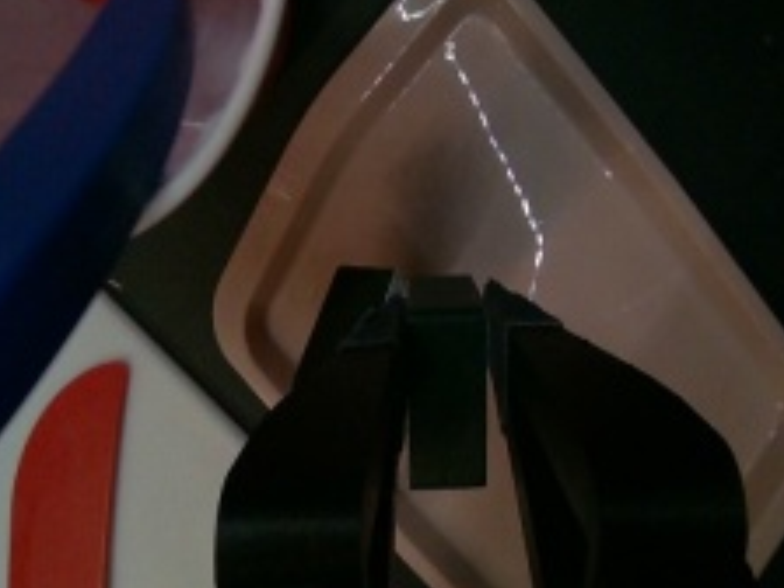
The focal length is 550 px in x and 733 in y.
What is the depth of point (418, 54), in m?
0.20
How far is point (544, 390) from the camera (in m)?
0.09
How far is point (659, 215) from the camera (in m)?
0.21
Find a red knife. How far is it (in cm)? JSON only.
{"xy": [64, 495], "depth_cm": 21.6}
